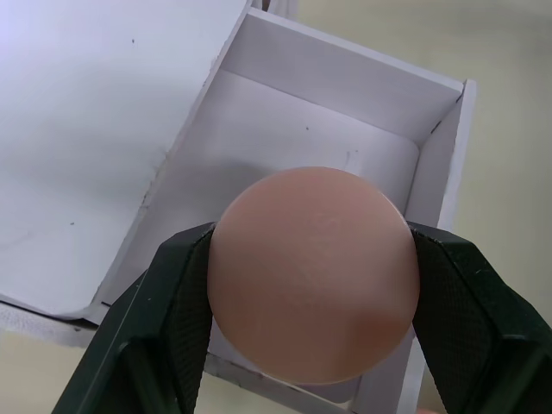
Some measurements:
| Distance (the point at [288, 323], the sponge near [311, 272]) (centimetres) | 1.3 |
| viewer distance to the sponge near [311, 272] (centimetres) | 8.2 |
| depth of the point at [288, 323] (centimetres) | 8.1 |
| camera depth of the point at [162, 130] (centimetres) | 10.4 |
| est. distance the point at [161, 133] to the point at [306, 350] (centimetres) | 7.5 |
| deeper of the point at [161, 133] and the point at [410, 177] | point at [410, 177] |
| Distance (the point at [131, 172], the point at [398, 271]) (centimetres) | 7.8 |
